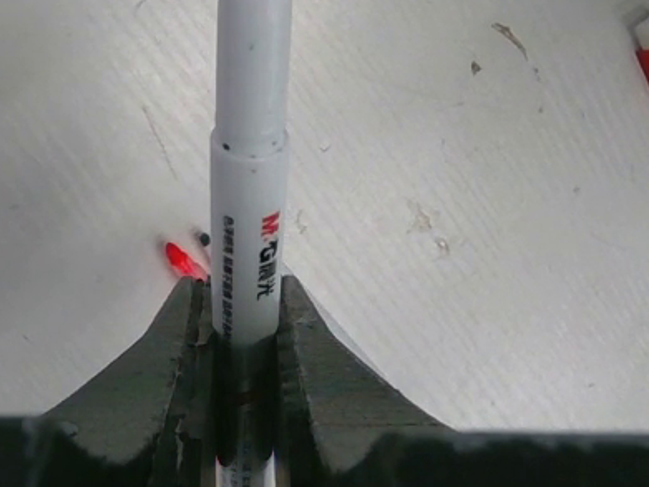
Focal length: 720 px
How far from the camera would you say the surface at 636,424 is? I need it in cm.
28.9
Note to self: check how much farther the surface at 211,373 is from the camera than the surface at 314,421. I need it in cm.
2.7
Find the distance between the surface at 22,276 and the camera. I need it in cm.
19.8
Please tell me the depth of the surface at 329,356 as seen from the camera. I need it in cm.
9.9
What depth would a depth sensor at the camera report for the surface at 311,83? I need it in cm.
21.5
how far between the surface at 636,424 and the surface at 22,276
I need it in cm.
23.0
